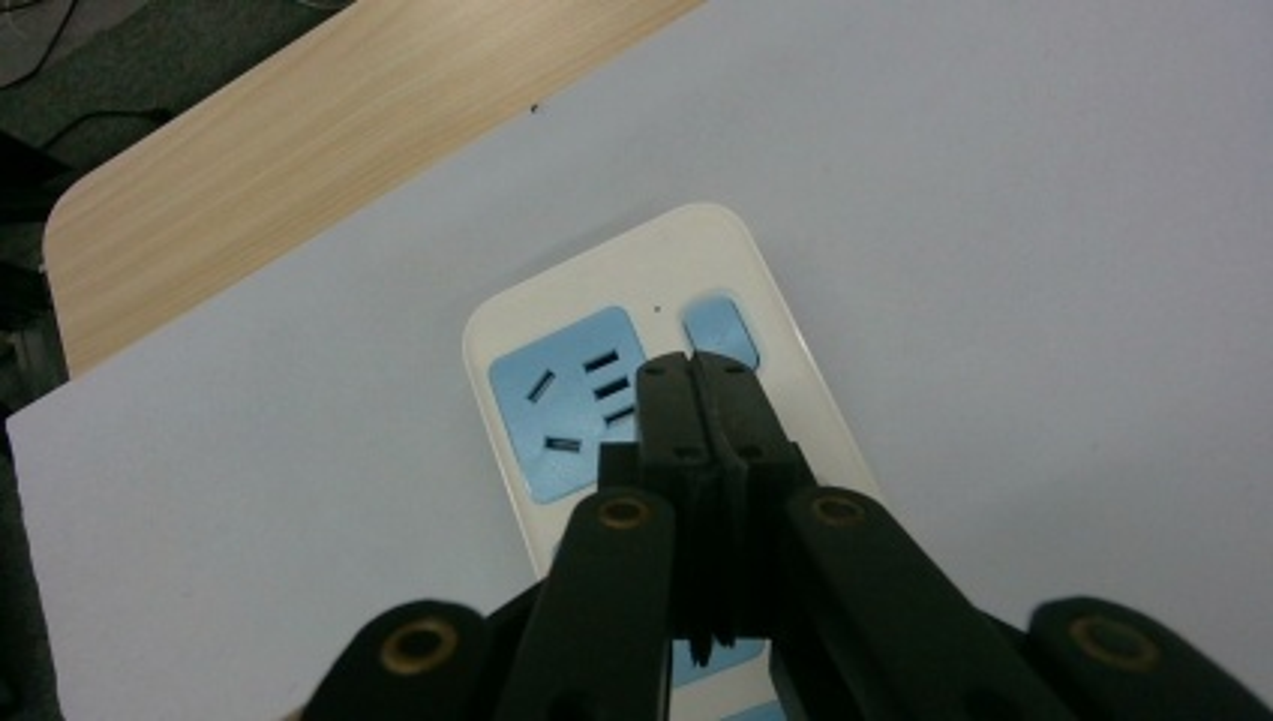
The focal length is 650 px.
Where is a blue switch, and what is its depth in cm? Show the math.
Position in the image: (713, 322)
Edge pixels: (696, 348), (743, 326)
Apparent size = √((743 - 696)² + (348 - 326)²) = 52 px
Actual size ≈ 1.1 cm
Distance = focal length · actual size / apparent size = 650 · 1.1 / 52 = 13.8 cm
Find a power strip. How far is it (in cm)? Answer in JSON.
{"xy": [671, 292], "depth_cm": 14.3}
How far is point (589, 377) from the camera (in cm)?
14.3
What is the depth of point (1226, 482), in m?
0.14
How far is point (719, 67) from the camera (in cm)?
18.6
